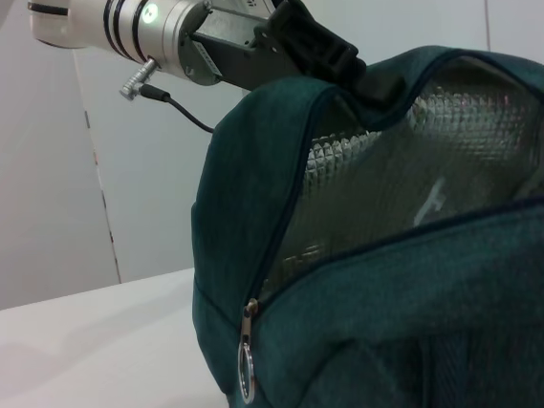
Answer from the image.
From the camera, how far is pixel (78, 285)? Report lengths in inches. 59.2 inches
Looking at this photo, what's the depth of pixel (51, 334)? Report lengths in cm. 61.0 centimeters
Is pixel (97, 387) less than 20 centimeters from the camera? no
